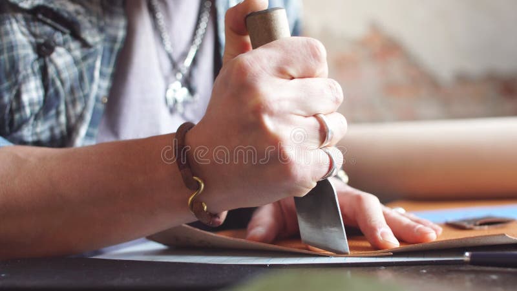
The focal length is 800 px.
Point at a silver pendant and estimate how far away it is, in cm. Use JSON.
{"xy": [177, 96], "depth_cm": 75.8}
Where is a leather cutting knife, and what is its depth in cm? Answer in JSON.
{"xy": [325, 194], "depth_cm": 54.5}
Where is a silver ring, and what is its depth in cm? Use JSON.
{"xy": [326, 127], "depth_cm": 52.3}
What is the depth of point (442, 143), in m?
0.818
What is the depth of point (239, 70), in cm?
50.3
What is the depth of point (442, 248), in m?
0.510
